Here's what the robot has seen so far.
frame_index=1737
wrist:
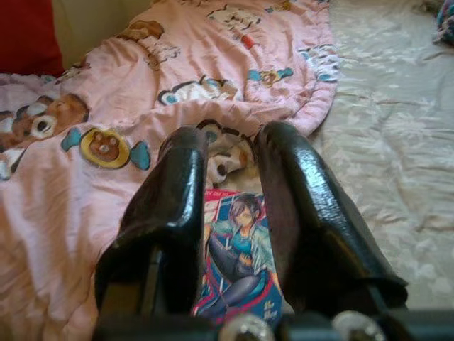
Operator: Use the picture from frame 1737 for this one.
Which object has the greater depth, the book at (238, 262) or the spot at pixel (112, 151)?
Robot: It's the spot at pixel (112, 151).
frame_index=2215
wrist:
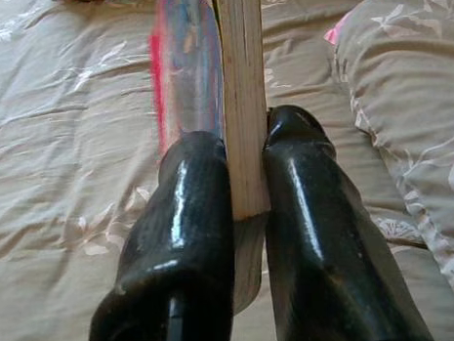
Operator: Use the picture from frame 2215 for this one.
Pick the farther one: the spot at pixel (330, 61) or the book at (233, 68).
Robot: The spot at pixel (330, 61) is further.
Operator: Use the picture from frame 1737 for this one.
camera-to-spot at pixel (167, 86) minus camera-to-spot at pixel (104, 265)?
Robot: 56.0 centimetres more distance.
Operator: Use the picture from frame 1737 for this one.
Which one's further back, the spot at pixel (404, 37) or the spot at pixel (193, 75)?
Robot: The spot at pixel (404, 37) is the more distant one.
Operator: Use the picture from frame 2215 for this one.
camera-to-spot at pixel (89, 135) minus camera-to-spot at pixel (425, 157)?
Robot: by 22.4 centimetres
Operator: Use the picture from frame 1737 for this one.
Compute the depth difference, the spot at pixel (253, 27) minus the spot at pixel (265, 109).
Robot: Approximately 40.1 centimetres.
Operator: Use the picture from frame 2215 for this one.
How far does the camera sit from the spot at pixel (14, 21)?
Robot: Depth: 85.1 centimetres.
